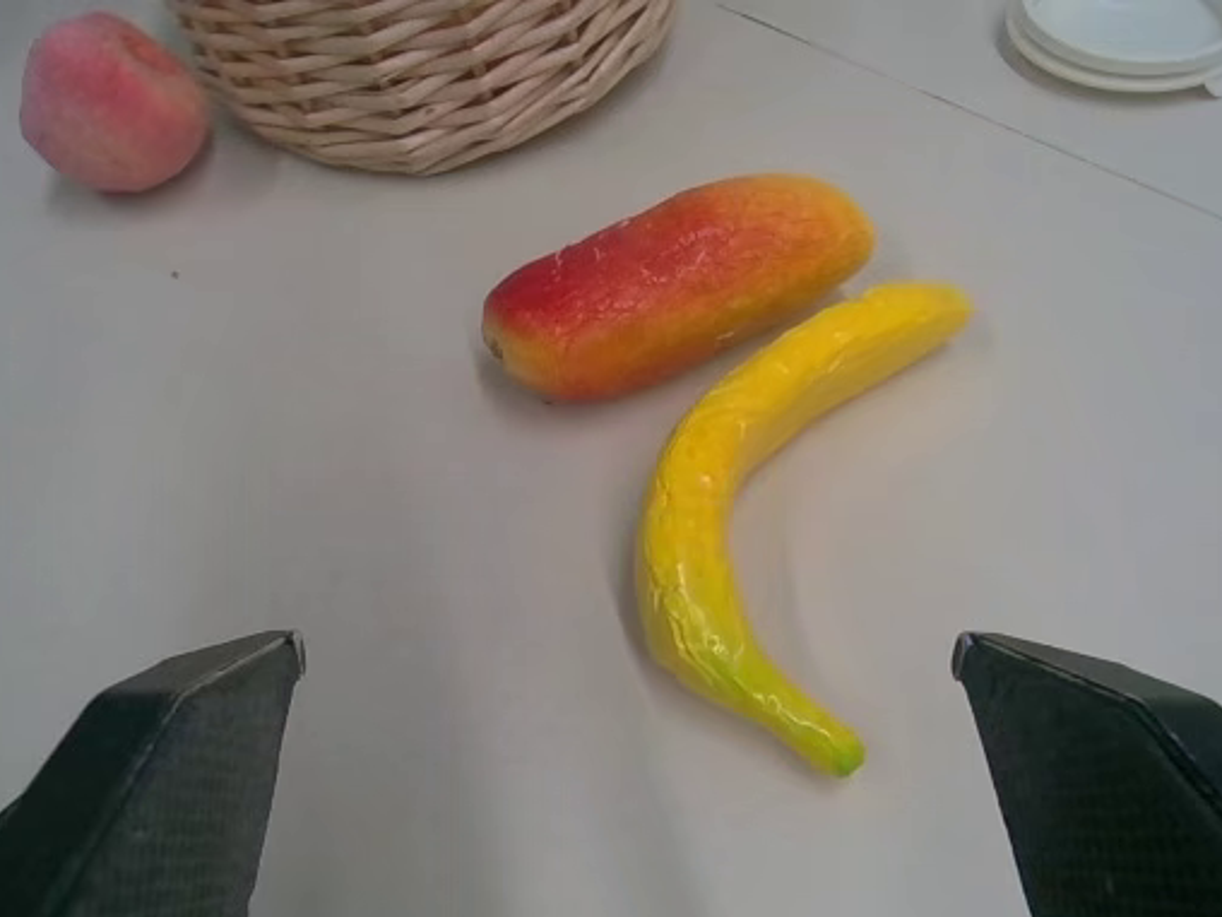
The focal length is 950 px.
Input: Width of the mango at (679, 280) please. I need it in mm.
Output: 45 mm
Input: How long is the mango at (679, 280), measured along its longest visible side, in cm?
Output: 10.9 cm
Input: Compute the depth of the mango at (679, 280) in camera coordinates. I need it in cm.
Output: 25.6 cm
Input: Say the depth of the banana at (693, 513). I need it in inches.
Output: 8.8 in
